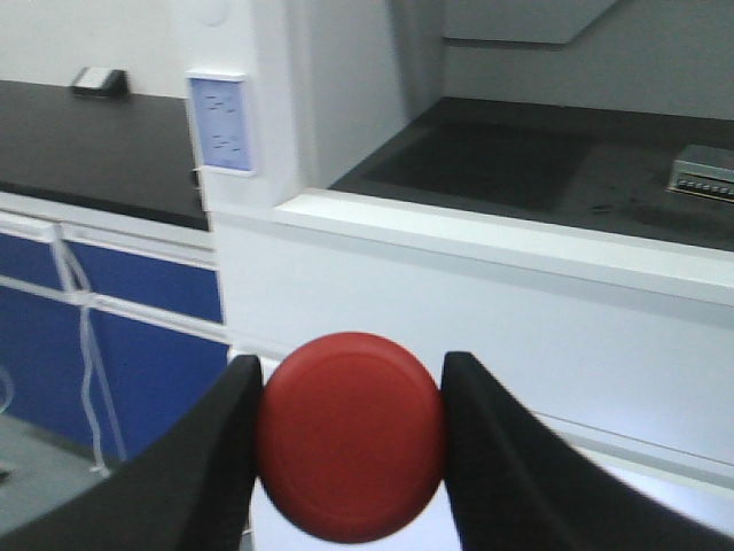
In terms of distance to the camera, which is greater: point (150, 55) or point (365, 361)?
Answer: Point (150, 55)
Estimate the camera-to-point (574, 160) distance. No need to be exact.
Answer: 873 mm
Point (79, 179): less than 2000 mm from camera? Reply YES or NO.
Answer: YES
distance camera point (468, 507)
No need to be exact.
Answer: 81 mm
